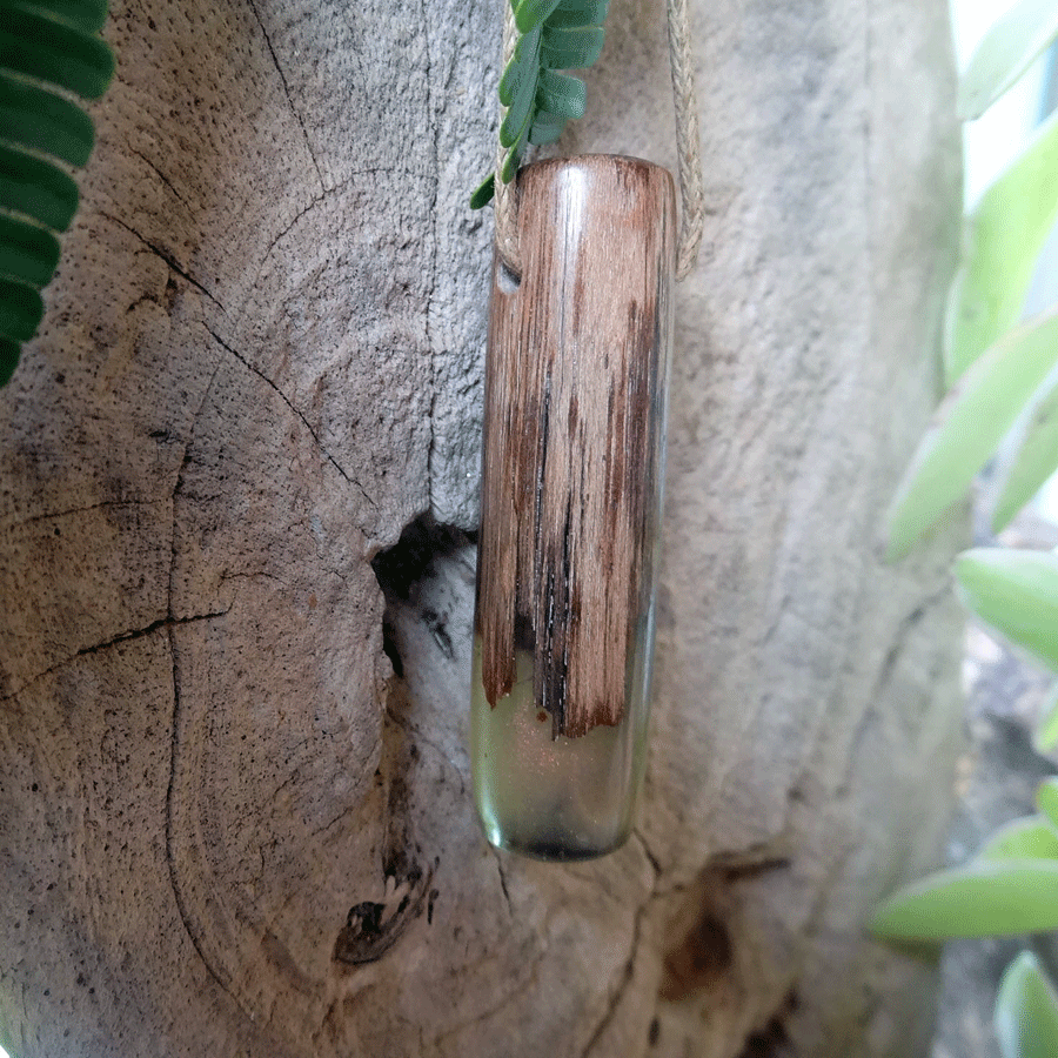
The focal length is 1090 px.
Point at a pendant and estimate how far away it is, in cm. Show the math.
Position in the image: (571, 508)
Endpoints: (548, 855), (595, 155)
Span in the image = √((595 − 548)² + (855 − 155)²) = 702 px
Actual span ≈ 5.0 cm
Distance = focal length × actual span / span in the image = 1090 × 5.0 / 702 = 7.8 cm
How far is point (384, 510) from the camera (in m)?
0.088
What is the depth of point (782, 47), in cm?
10.0
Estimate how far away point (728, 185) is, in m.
0.101
